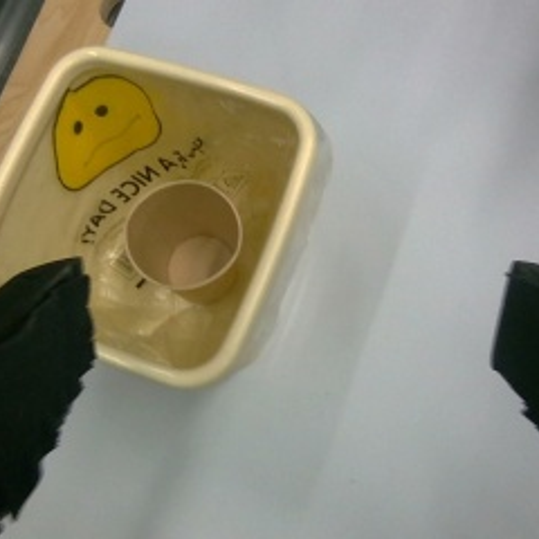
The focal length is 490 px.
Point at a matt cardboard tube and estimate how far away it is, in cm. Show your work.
Location: (180, 239)
Endpoints: (145, 274), (223, 196)
Span in pixels = √((223 - 145)² + (274 - 196)²) = 110 px
Real span ≈ 7.9 cm
Depth = focal length · real span / span in pixels = 490 · 7.9 / 110 = 35.2 cm
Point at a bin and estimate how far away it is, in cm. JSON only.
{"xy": [281, 225], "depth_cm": 23.9}
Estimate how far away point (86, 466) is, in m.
0.38
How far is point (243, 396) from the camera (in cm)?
37.1
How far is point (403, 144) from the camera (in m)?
0.39
